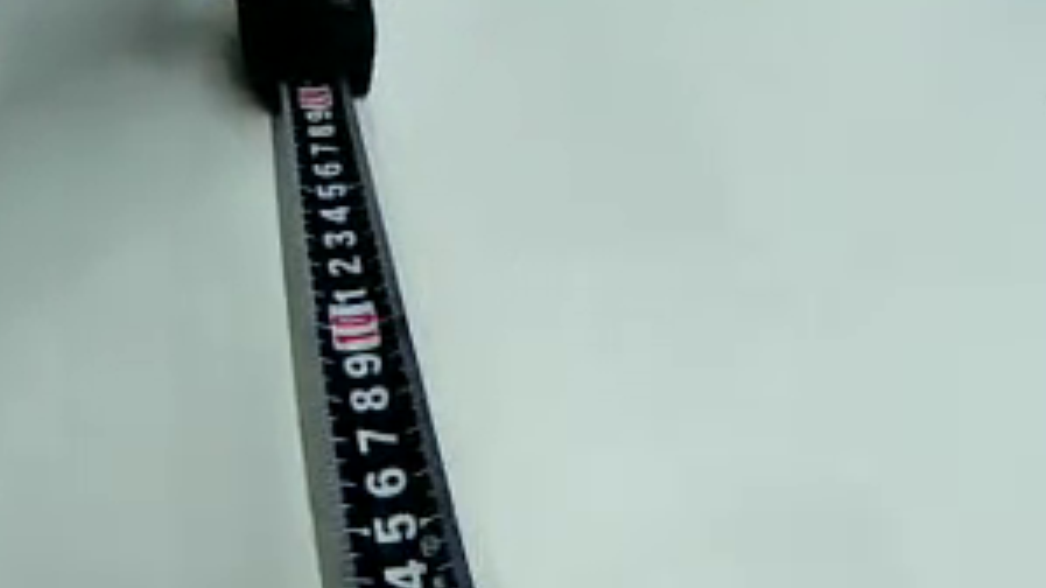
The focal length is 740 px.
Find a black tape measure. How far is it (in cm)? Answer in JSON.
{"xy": [393, 561], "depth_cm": 13.5}
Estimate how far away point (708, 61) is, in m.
0.261
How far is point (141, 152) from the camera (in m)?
0.230
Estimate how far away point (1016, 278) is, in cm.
19.2
